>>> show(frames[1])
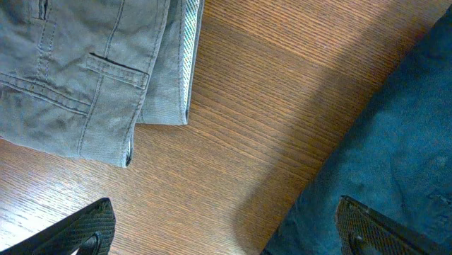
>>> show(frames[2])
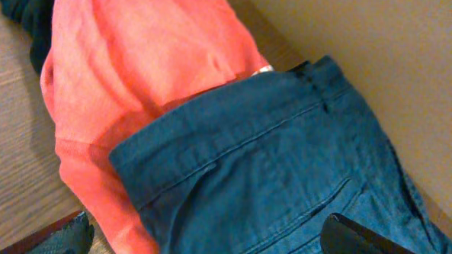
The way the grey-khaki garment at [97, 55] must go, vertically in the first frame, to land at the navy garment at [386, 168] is down.
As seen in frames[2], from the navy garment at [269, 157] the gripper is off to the left.
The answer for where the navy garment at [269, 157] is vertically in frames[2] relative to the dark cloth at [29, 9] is down.
